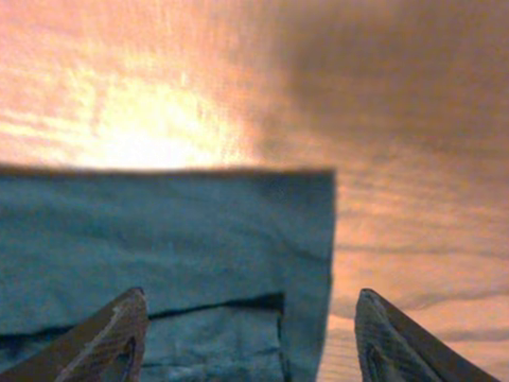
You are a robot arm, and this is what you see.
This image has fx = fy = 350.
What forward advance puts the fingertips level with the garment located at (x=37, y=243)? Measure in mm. 77 mm
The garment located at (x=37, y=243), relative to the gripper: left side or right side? left
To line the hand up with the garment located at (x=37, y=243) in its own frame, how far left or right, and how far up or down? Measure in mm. 111 mm left and 28 mm down
